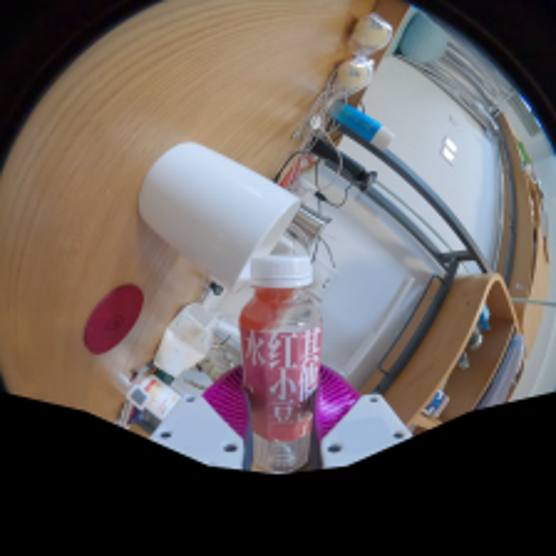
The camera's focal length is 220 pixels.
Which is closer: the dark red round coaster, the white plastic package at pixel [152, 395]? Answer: dark red round coaster
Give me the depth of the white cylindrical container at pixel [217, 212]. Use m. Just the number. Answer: 0.103
